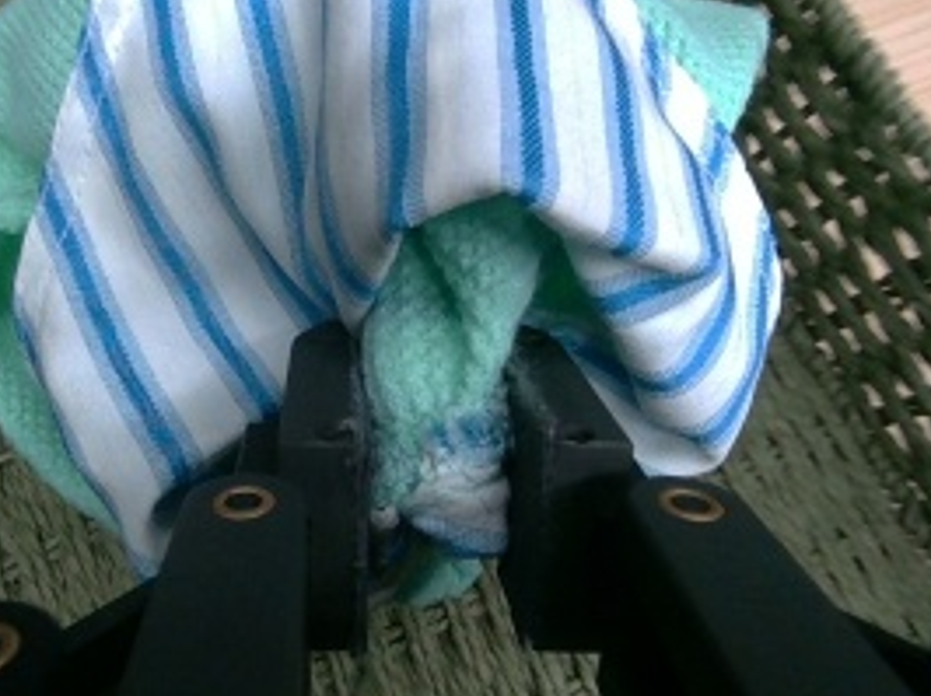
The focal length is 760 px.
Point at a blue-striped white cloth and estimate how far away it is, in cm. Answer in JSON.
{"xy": [351, 75], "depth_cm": 7.7}
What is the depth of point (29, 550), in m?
0.184
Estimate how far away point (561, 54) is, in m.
0.075
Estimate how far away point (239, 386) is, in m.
0.094
